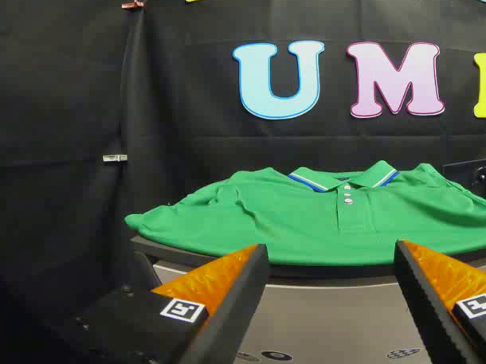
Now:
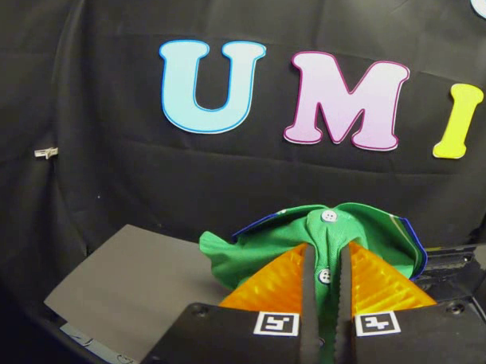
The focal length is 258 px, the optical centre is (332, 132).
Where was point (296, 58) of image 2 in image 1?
[350, 49]
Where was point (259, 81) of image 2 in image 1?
[323, 70]
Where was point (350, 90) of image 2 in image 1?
[397, 68]
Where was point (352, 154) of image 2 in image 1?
[409, 121]
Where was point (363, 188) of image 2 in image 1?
[423, 152]
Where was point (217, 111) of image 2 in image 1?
[292, 98]
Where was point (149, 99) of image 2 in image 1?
[226, 96]
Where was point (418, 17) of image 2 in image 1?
[433, 8]
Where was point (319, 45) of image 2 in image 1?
[365, 37]
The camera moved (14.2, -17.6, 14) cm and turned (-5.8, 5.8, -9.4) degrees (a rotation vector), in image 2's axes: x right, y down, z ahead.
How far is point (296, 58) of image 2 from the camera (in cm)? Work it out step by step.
Match in image 1: (350, 49)
Lens distortion: too large to triangulate
Depth by eye ≈ 68.4 cm
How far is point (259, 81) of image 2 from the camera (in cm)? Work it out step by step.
Match in image 1: (323, 70)
Lens distortion: too large to triangulate
Depth by eye ≈ 68.3 cm
